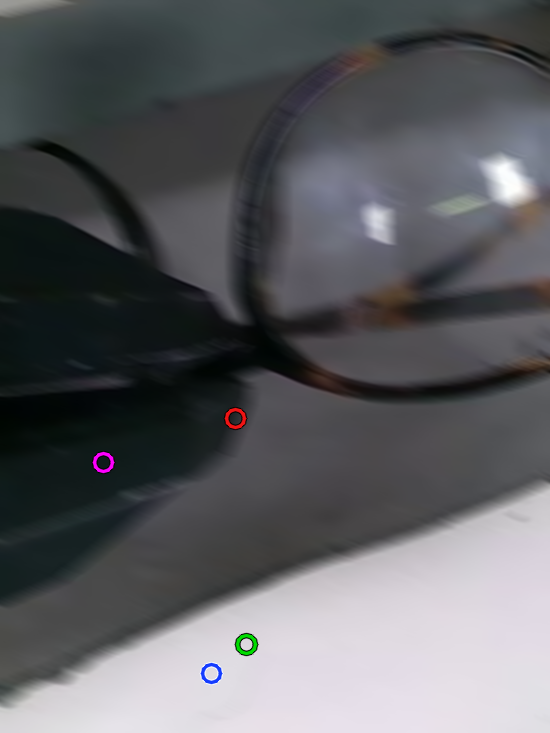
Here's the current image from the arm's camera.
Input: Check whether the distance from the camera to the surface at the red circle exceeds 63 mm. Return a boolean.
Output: True
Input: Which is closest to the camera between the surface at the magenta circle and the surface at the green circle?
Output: The surface at the magenta circle
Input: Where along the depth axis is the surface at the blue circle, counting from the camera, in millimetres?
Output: ~190 mm
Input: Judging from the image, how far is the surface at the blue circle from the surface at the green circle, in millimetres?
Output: ~11 mm
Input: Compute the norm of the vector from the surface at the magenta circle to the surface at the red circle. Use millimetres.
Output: ~23 mm
